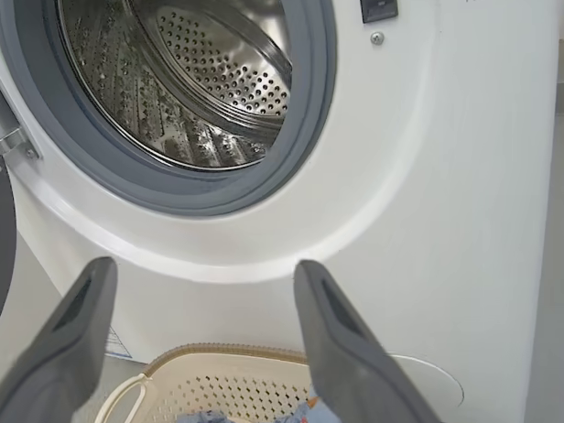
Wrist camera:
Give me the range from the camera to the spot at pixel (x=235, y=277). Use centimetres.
46.5 centimetres
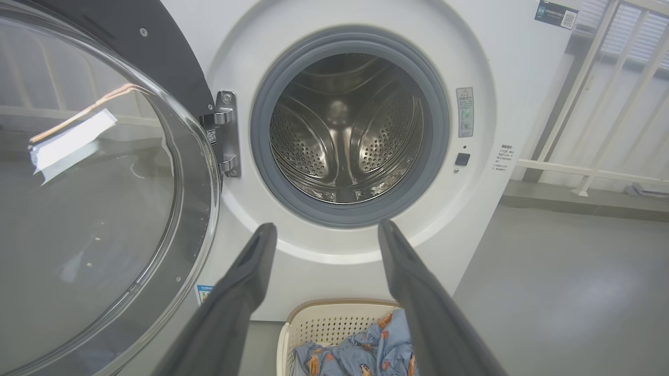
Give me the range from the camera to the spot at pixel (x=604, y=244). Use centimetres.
103.7 centimetres
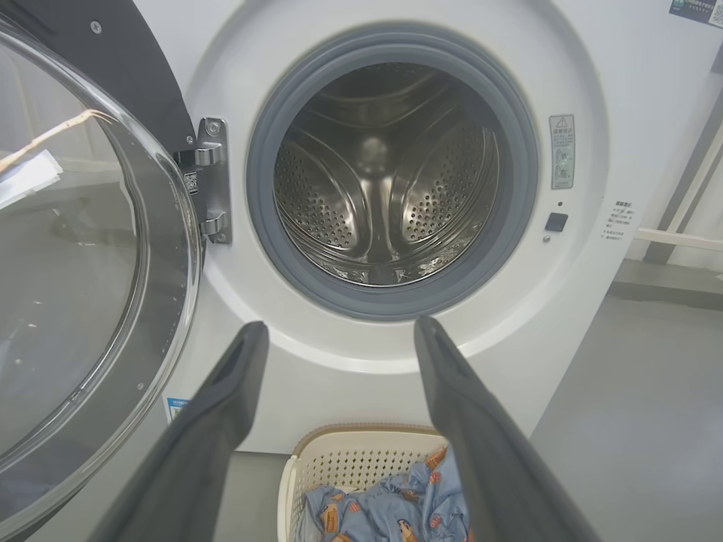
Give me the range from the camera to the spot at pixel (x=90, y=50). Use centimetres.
21.4 centimetres
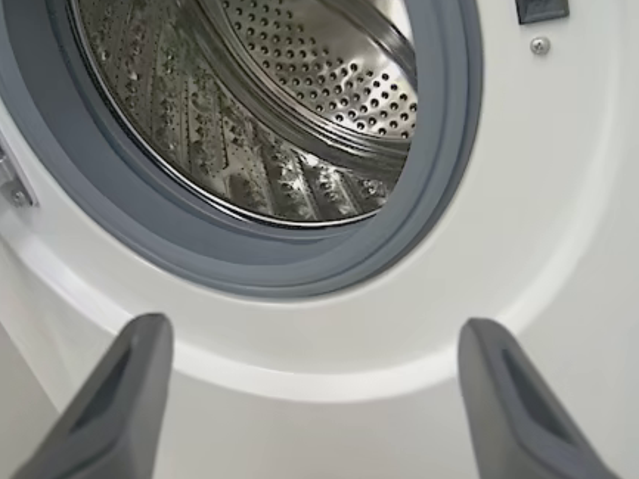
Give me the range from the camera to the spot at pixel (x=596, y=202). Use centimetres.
33.5 centimetres
